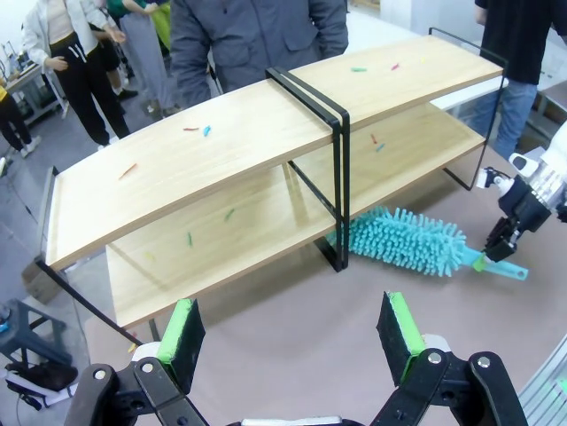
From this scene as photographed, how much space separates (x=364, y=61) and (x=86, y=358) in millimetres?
1699

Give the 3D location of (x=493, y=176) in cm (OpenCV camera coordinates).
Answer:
(36.3, -7.2, 47.1)

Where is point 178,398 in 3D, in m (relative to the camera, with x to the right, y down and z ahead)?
(-0.030, 0.052, 0.079)

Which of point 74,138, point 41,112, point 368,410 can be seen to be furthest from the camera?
point 41,112

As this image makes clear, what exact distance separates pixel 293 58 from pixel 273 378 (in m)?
0.774

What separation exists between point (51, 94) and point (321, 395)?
4402 millimetres

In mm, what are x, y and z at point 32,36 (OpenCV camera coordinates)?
(-1543, -1110, 1296)

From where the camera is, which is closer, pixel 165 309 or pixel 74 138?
pixel 165 309

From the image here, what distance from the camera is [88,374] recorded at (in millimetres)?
84

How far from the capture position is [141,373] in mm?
87

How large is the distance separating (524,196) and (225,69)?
30.15 inches

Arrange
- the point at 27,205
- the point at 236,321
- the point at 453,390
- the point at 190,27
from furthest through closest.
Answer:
the point at 27,205, the point at 190,27, the point at 236,321, the point at 453,390

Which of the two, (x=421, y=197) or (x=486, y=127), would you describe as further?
(x=486, y=127)

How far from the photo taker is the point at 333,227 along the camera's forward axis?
0.529m

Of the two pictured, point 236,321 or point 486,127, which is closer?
point 236,321

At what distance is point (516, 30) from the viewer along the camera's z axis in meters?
0.874

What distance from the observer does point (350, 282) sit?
627 mm

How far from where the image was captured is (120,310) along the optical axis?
1.551 feet

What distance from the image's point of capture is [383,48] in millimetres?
540

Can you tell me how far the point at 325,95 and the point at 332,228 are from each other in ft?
0.703

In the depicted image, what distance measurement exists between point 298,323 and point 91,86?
7.161 feet

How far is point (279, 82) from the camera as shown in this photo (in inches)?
18.70

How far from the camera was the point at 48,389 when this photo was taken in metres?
1.134
